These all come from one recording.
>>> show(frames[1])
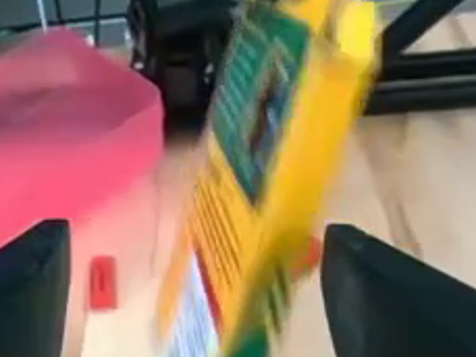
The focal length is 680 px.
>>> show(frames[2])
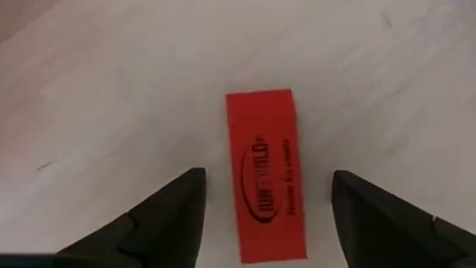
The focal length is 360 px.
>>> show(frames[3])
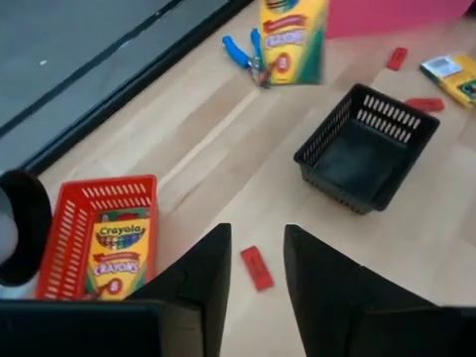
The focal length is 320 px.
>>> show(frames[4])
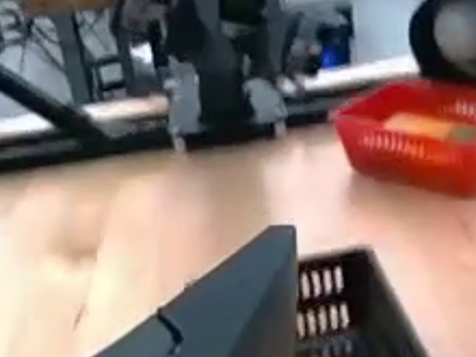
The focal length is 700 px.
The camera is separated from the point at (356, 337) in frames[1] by 97 mm.
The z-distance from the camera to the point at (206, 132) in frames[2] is 113 mm.
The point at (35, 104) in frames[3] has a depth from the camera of 1716 mm.
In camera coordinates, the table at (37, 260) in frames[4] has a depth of 591 mm.
